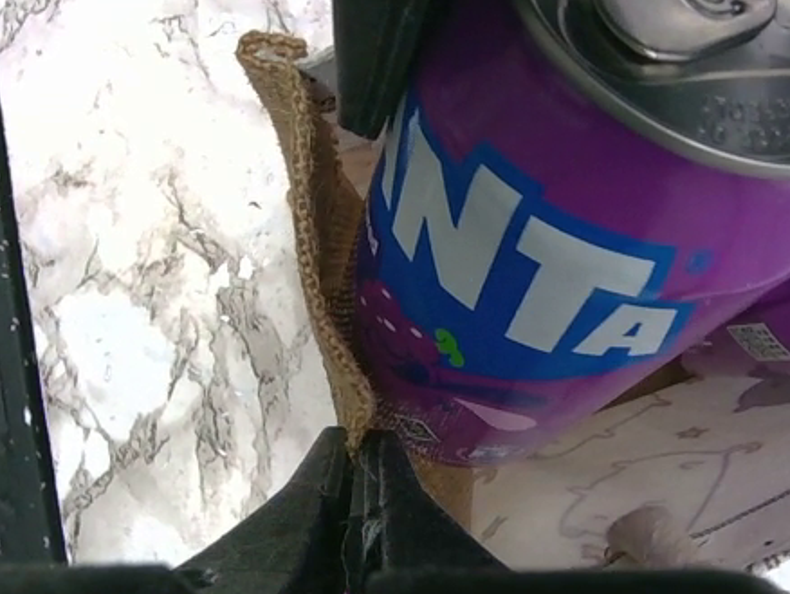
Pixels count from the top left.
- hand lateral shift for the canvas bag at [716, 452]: 4.1 inches to the right
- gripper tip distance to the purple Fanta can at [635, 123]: 3.6 inches
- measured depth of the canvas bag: 8.1 inches
